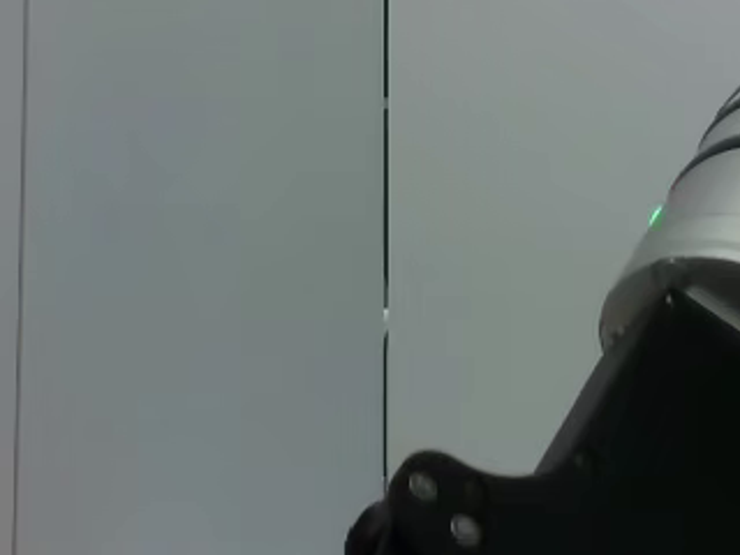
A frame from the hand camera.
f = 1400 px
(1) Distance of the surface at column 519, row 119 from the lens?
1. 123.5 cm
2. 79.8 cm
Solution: 2.
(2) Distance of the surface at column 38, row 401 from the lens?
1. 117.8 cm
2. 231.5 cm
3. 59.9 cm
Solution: 3.
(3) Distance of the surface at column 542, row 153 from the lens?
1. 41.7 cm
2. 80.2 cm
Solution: 2.
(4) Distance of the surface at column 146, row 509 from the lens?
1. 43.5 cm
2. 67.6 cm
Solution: 2.
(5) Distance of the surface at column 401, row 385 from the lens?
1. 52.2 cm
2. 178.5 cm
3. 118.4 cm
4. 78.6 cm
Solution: 4.
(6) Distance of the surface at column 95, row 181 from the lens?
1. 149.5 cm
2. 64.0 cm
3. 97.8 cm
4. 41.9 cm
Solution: 2.
